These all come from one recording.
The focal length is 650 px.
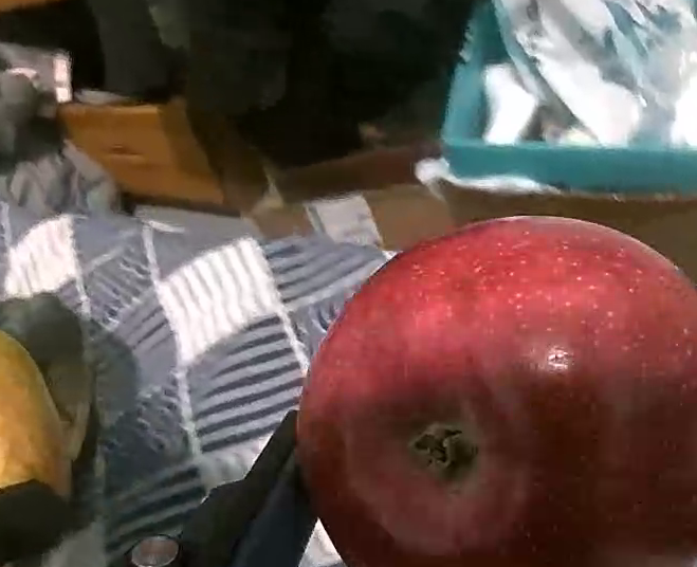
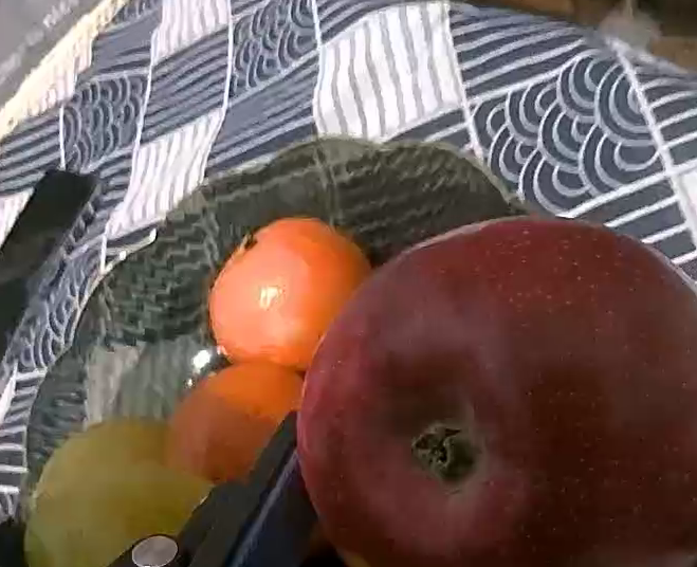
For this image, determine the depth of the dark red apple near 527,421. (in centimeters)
The dark red apple near 527,421 sits about 7.2 centimeters away.
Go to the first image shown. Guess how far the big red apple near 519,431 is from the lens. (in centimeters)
I'd say 7.2 centimeters.
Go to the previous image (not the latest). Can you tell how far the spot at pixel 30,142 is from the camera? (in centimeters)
That's 101.2 centimeters.
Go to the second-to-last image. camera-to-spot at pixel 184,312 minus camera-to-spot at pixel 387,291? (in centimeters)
32.9 centimeters more distance.
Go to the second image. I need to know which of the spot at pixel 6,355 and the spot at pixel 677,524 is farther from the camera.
My answer is the spot at pixel 6,355.
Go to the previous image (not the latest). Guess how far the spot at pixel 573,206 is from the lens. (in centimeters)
Approximately 50.3 centimeters.
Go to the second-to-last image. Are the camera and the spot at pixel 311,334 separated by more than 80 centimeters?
No.
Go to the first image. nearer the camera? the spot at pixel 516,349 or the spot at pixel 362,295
Pretty sure it's the spot at pixel 516,349.
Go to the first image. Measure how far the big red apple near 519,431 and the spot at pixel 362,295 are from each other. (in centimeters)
3.3 centimeters
